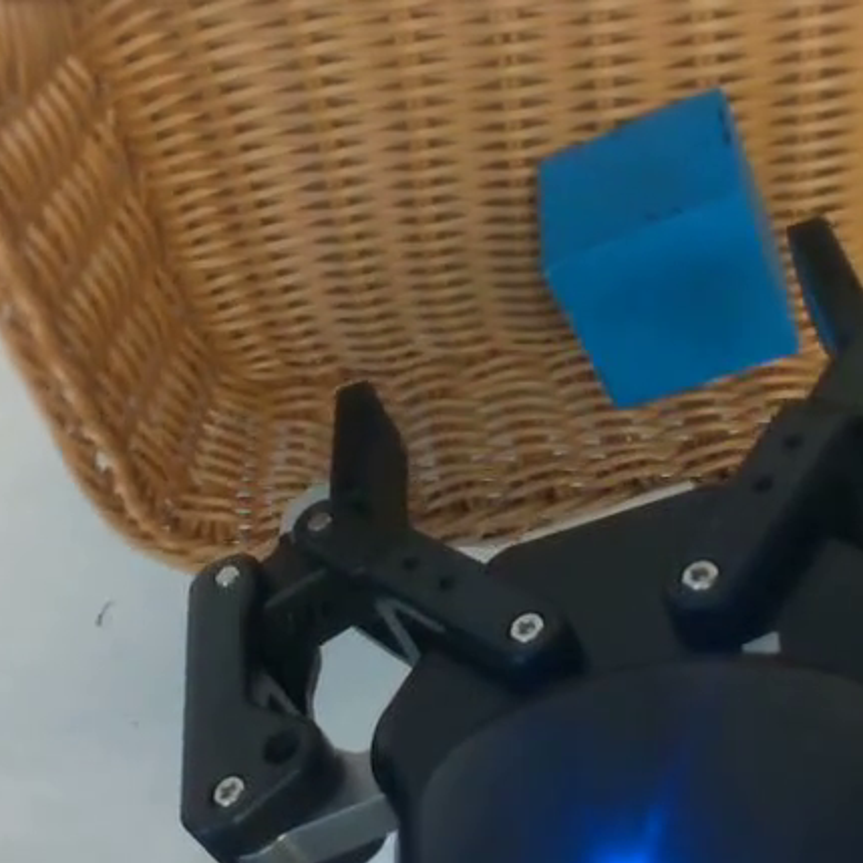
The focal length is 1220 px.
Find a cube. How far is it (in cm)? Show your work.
Pixel: (664, 248)
Endpoints: (616, 130), (703, 385)
Size in the image = sqrt((703 - 616)^2 + (385 - 130)^2) = 269 px
True size ≈ 6.9 cm
Depth = focal length * true size / size in the image = 1220 * 6.9 / 269 = 31.3 cm
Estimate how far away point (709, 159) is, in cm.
29.0
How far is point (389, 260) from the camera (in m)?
0.350
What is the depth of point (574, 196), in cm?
30.8
